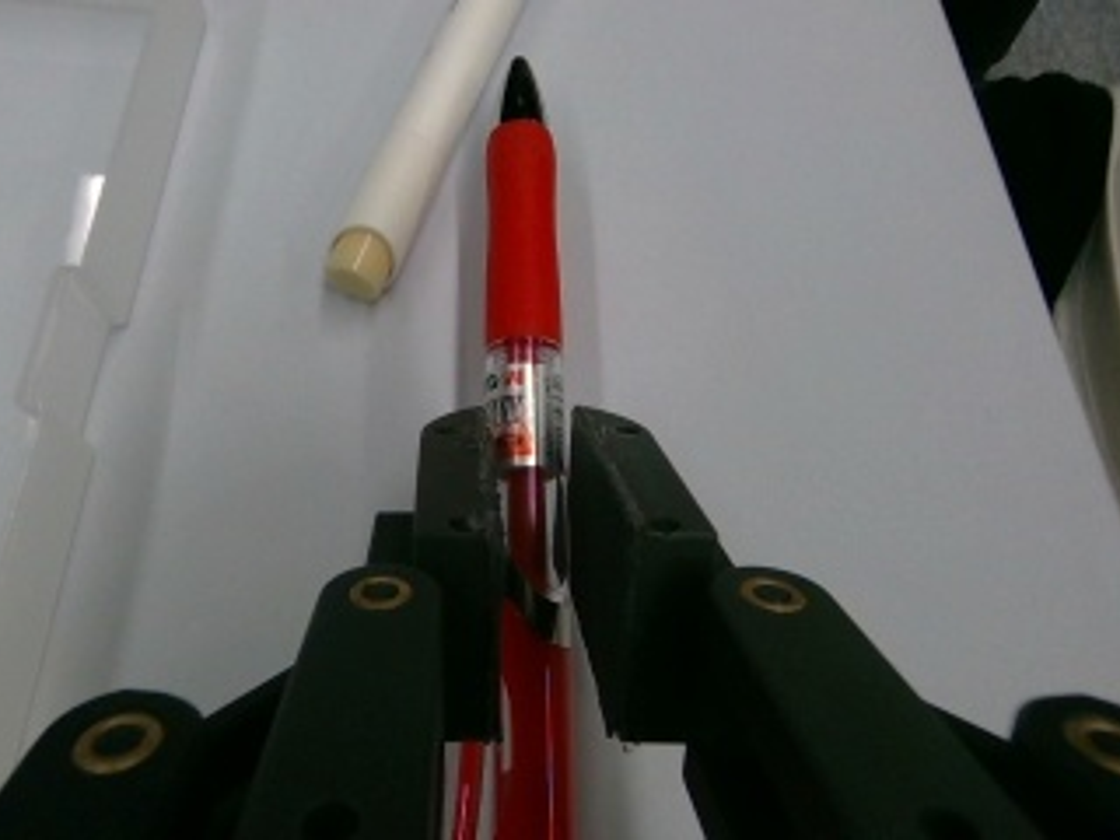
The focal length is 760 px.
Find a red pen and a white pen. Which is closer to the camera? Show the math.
Red pen: at (523, 225), depth ≈ 10.6 cm
White pen: at (428, 134), depth ≈ 13.5 cm
Comparison: 10.6 < 13.5
Answer: red pen
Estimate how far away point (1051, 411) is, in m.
0.13
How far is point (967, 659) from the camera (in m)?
0.12
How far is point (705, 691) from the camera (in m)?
0.07
